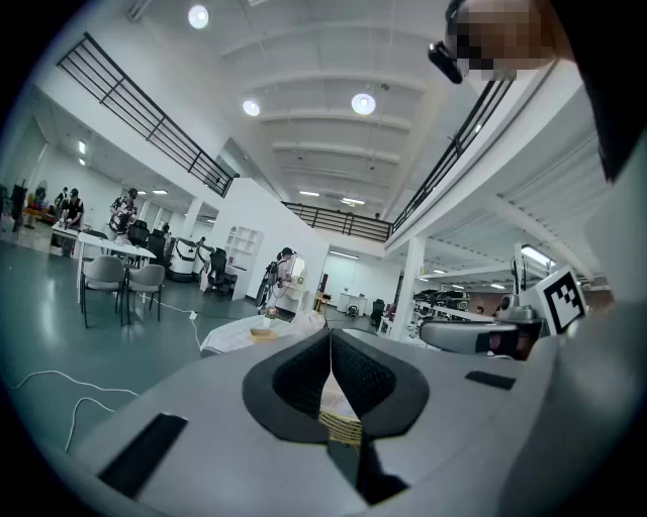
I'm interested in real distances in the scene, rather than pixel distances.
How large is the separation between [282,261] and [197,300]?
199.5 centimetres

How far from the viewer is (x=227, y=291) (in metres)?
3.71

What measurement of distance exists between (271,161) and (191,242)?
17.120 feet

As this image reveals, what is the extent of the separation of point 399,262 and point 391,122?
499.0cm

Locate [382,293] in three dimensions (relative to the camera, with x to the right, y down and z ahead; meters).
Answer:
(2.272, 1.511, 5.799)

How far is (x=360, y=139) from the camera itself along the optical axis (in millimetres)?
4761

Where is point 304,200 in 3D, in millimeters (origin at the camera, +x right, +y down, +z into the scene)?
(-1276, -3355, 8834)

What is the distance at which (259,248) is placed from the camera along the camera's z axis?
3.97 m

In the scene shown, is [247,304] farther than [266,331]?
Yes

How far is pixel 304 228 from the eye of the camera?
4.03m

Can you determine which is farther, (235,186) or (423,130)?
(235,186)

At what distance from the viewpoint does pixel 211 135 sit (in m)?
3.21

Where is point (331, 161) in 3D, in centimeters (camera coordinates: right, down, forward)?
(22.7, -420.1, 609.2)

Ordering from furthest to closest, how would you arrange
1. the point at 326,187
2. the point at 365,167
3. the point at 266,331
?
the point at 326,187
the point at 365,167
the point at 266,331

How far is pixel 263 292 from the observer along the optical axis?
2465 millimetres

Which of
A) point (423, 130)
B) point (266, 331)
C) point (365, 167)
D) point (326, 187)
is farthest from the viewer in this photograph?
point (326, 187)

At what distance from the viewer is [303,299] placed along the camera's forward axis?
3.40 m

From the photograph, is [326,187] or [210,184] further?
[326,187]

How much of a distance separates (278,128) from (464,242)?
23.881 feet

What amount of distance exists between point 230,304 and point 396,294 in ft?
19.18

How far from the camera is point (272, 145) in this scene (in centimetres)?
574.9

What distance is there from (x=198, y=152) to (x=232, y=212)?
2.09 m

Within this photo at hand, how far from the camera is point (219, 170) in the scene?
402.2cm
